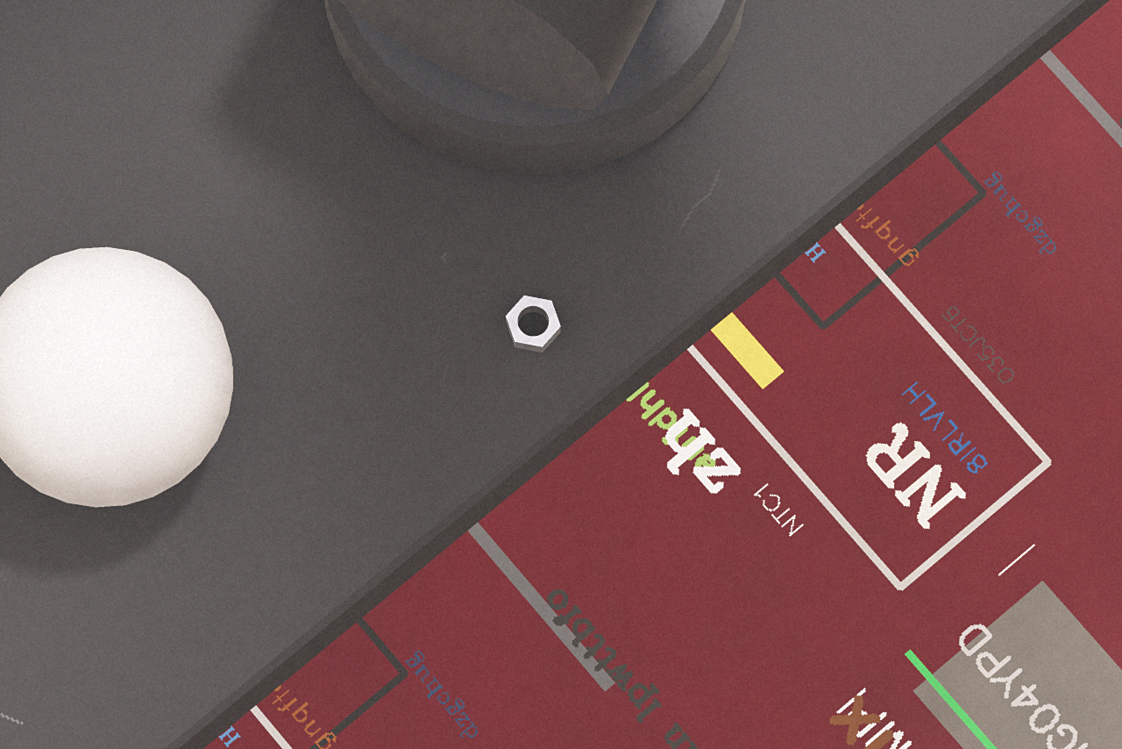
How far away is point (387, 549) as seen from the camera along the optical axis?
1.07 m

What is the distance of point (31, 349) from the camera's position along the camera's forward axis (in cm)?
101.6

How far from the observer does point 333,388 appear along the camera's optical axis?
42.50 inches

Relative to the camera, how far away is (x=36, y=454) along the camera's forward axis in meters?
1.02

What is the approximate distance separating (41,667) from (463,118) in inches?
7.10

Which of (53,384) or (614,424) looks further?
(614,424)

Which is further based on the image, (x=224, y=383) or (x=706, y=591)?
(x=706, y=591)

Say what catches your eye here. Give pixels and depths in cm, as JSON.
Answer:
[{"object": "nut", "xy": [529, 307], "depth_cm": 107.9}]

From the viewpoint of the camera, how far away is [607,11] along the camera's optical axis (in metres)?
0.99

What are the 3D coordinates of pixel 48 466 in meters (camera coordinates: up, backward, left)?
(-0.023, -1.024, 0.129)

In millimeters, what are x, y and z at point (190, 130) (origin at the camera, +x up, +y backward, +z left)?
(66, -1096, 100)

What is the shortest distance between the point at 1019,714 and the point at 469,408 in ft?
3.10

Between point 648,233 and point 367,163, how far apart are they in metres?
0.08

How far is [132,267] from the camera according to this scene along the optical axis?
40.56 inches

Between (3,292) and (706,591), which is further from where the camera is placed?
(706,591)

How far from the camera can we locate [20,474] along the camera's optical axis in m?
1.04

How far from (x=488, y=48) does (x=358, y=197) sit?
0.297 feet

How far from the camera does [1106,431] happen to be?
6.597ft
